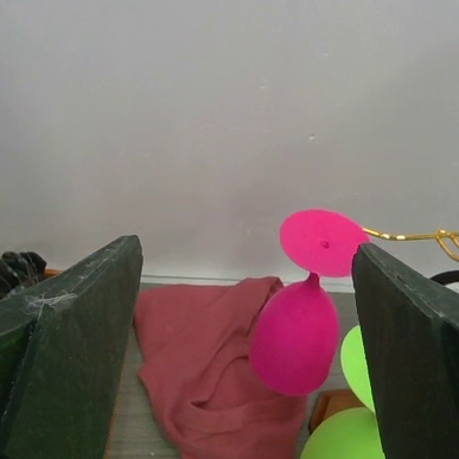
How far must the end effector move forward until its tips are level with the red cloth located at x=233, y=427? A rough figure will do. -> 3 centimetres in the pointing direction.
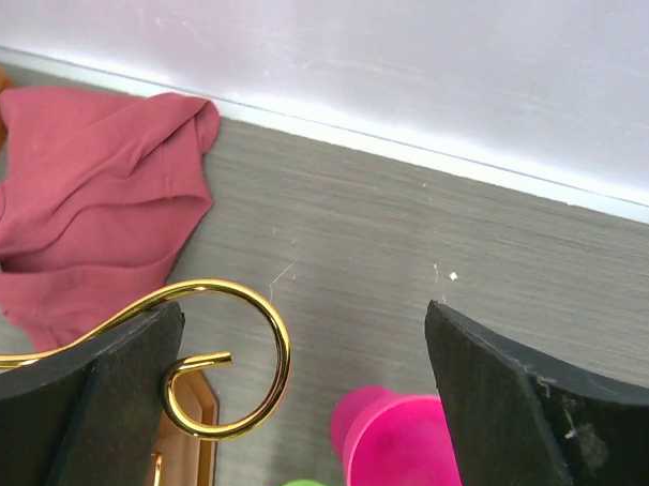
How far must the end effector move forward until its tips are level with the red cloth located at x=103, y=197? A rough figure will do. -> 21 centimetres in the pointing direction.
